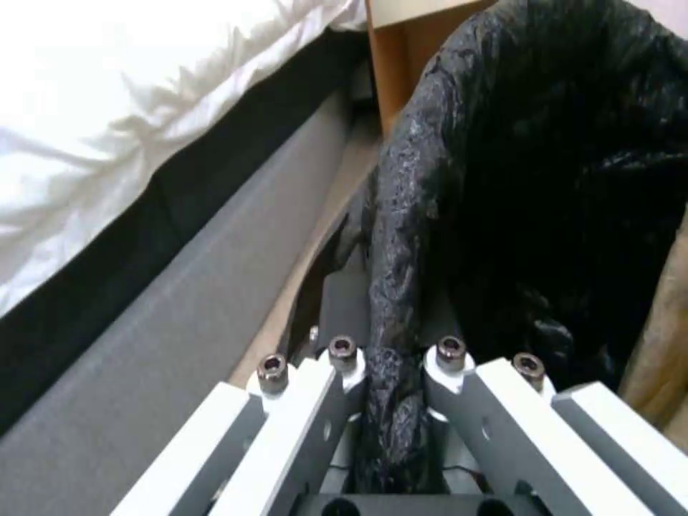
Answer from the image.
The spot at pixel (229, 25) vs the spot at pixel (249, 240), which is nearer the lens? the spot at pixel (229, 25)
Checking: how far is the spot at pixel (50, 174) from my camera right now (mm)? around 356 mm
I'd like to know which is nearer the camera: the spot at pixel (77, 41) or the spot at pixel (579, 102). the spot at pixel (579, 102)
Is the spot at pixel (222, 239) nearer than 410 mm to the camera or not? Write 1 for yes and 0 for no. 0
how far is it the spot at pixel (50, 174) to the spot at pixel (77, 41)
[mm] around 115 mm
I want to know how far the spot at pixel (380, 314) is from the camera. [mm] around 98 mm
